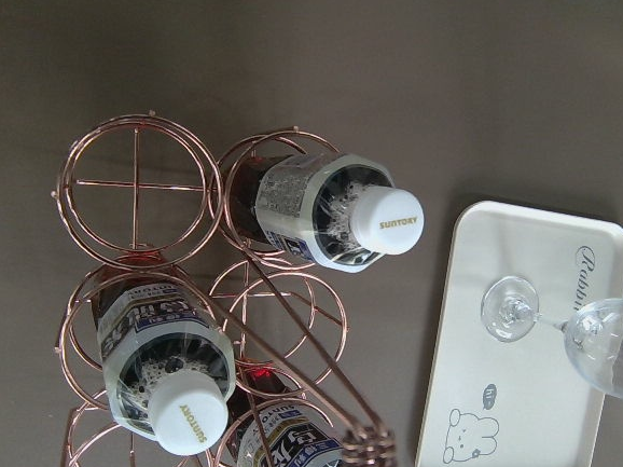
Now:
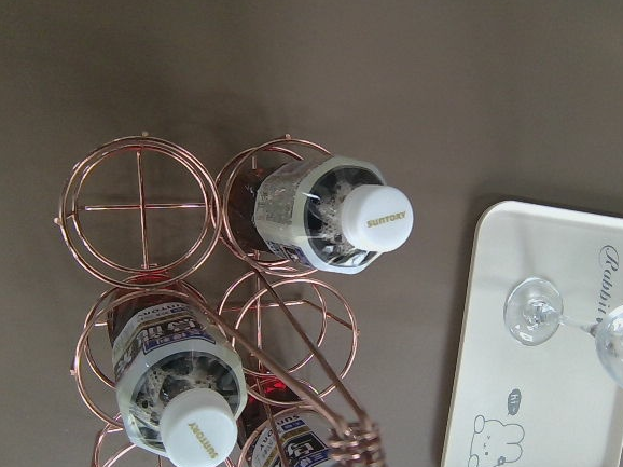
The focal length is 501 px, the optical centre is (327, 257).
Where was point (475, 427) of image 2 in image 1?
[451, 420]
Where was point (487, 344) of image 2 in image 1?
[465, 340]
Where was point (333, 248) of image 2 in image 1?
moved
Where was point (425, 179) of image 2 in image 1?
[405, 179]
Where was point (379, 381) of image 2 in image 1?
[359, 374]
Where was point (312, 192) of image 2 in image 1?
moved
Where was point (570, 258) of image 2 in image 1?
[547, 258]
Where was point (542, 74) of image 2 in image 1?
[522, 79]
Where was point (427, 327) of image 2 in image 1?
[406, 322]
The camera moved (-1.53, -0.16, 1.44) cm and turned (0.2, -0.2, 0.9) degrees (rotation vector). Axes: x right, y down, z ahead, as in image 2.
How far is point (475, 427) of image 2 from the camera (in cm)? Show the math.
In image 1: (451, 420)
Lens distortion: small
Without the rotation = (451, 420) rotated by (-0.2, 0.2, -0.9) degrees = (456, 420)
Parallax in x = 456 - 475 = -19 px
Pixels from centre = 456 - 327 = 129 px
Depth = (focal length * move right - pixels from centre * move ahead) / parallax = (501 * (-1.53) - 129 * 1.44) / (-19) = (-766.53 - 185.76) / (-19) = -952.29 / (-19) = 50.1 cm
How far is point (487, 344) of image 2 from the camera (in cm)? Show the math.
In image 1: (465, 340)
Lens distortion: small
Without the rotation = (465, 340) rotated by (-0.2, 0.2, -0.9) degrees = (468, 340)
Parallax in x = 468 - 487 = -19 px
Pixels from centre = 468 - 327 = 141 px
Depth = (focal length * move right - pixels from centre * move ahead) / parallax = (501 * (-1.53) - 141 * 1.44) / (-19) = (-766.53 - 203.04) / (-19) = -969.57 / (-19) = 51.0 cm
